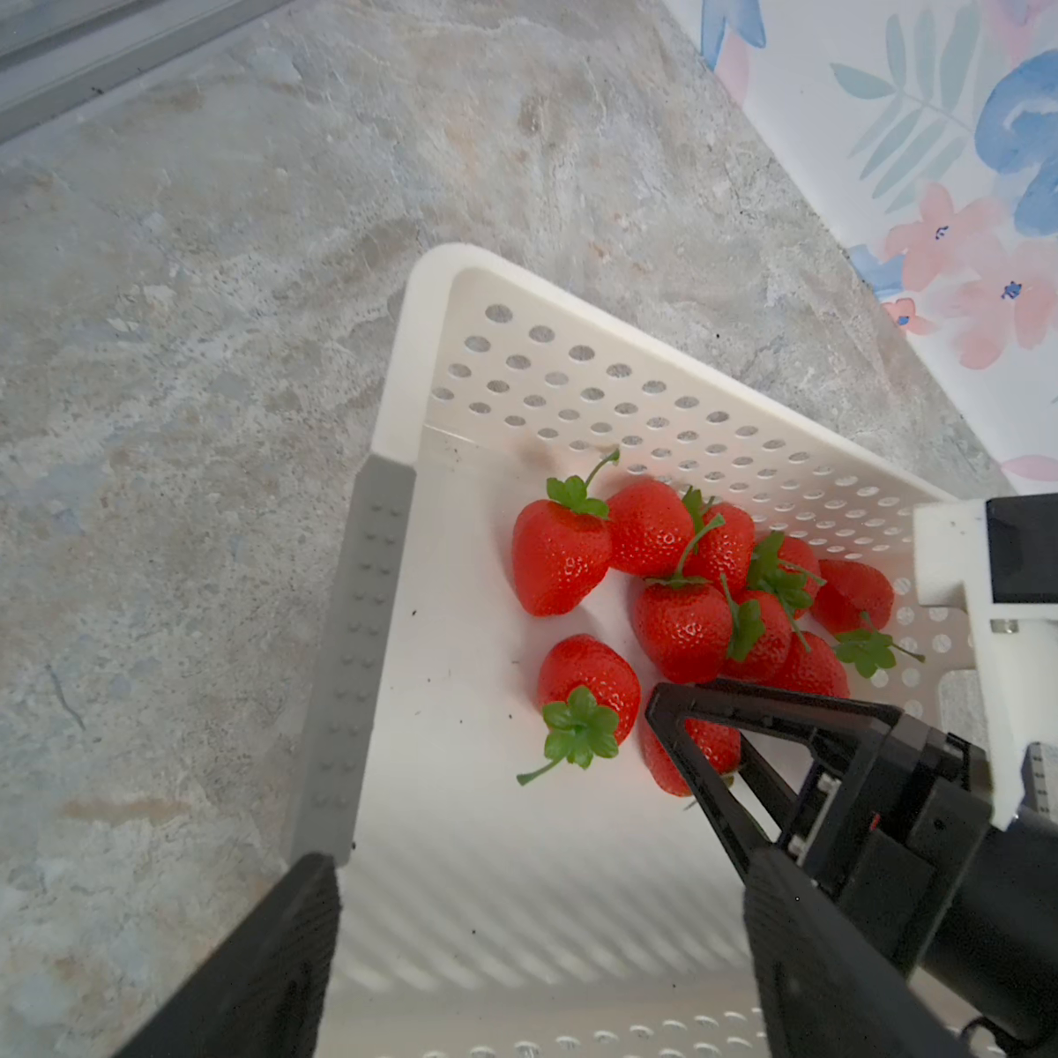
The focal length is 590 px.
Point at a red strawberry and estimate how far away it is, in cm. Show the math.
Pixel: (562, 534)
Opposite edges: (514, 528), (610, 535)
Span in the image = √((610 − 514)² + (535 − 528)²) = 96 px
Actual span ≈ 3.6 cm
Depth = focal length × actual span / span in the image = 590 × 3.6 / 96 = 22.1 cm
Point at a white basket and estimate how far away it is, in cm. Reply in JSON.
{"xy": [544, 909], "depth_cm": 21.5}
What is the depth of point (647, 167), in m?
0.347
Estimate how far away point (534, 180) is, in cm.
29.8
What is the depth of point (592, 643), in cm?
21.8
